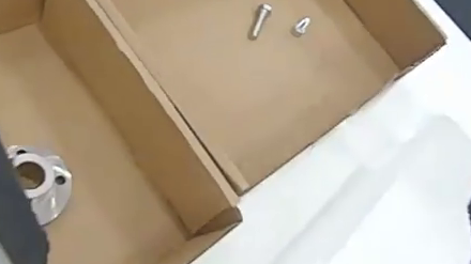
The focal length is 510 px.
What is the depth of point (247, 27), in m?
0.494
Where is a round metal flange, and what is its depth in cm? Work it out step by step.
Location: (43, 174)
Endpoints: (29, 148), (61, 212)
Span in the image = √((61 - 29)² + (212 - 148)²) = 72 px
Actual span ≈ 4.6 cm
Depth = focal length × actual span / span in the image = 510 × 4.6 / 72 = 32.6 cm
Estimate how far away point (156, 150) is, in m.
0.352
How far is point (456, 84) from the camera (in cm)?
61.8
